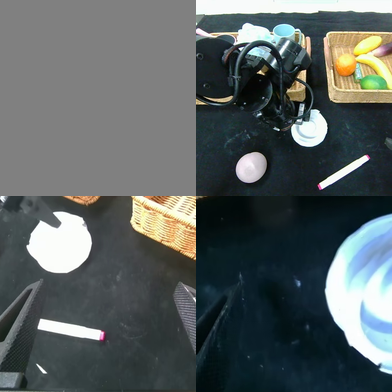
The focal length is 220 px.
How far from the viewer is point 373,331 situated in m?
0.143

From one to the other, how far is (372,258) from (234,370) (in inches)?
5.48

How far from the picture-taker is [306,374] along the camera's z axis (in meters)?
0.187

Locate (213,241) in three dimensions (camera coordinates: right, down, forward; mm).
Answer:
(-52, -34, 142)

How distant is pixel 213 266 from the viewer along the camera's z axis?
14.8cm

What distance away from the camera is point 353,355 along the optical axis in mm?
181

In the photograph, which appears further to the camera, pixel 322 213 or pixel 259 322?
pixel 259 322

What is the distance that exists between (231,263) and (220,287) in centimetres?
2.0

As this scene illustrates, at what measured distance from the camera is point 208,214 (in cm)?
13.6

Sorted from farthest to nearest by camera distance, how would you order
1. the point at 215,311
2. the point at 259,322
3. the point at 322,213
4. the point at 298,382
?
the point at 298,382 > the point at 259,322 > the point at 322,213 > the point at 215,311

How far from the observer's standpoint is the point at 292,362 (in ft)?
0.594

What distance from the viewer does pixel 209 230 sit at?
0.140 m

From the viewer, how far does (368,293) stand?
132 mm

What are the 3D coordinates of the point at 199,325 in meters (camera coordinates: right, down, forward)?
(-0.039, 0.013, 0.092)

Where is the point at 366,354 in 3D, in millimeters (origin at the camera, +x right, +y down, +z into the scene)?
(50, 41, 143)

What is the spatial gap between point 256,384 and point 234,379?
0.020 m

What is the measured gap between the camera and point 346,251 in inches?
5.52

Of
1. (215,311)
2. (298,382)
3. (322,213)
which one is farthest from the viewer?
(298,382)

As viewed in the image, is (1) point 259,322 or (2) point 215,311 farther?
(1) point 259,322

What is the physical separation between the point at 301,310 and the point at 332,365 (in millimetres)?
59

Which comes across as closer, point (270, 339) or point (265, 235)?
point (265, 235)

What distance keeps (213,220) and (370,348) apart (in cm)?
13.1

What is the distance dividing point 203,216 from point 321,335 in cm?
11.8
